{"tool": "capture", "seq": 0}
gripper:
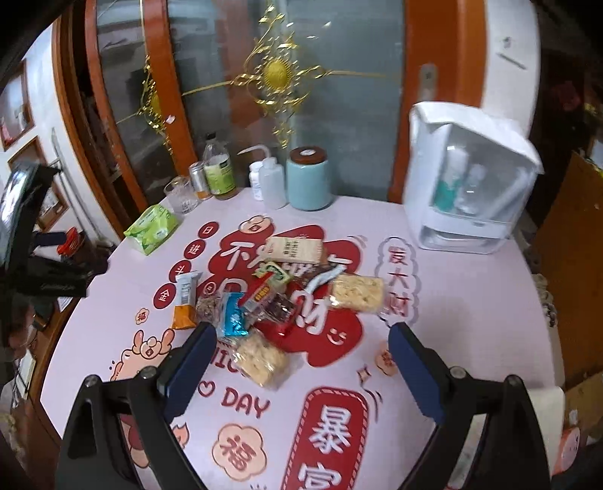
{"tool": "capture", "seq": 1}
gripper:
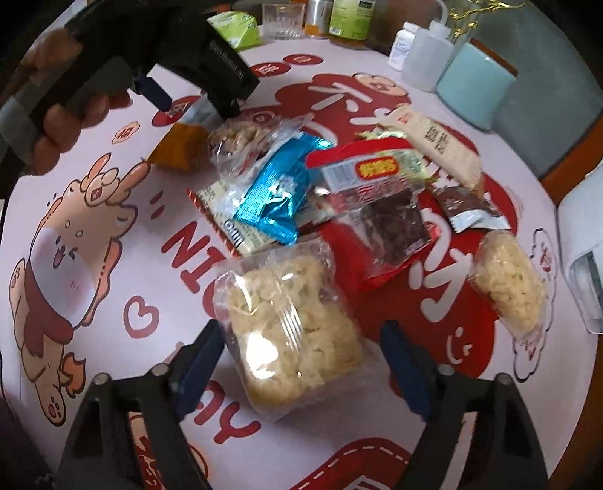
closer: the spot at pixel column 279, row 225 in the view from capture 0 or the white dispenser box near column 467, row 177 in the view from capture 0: white dispenser box near column 467, row 177 in the view from capture 0
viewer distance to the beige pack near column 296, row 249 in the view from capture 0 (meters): 0.46
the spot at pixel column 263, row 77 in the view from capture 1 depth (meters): 0.22
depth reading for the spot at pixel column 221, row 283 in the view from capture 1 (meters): 0.11
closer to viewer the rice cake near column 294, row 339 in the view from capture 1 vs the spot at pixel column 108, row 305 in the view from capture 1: rice cake near column 294, row 339 in the view from capture 1
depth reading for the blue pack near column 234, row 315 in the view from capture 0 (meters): 0.35
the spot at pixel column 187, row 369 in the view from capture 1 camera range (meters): 0.07
